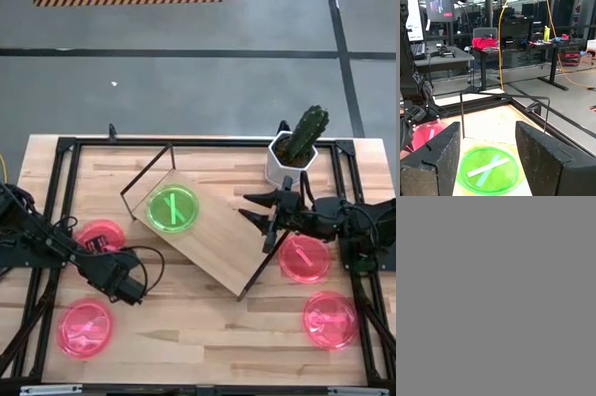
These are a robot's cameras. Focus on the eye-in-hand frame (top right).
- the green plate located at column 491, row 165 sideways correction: 0.028 meters to the right
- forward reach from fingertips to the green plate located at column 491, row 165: 0.206 meters
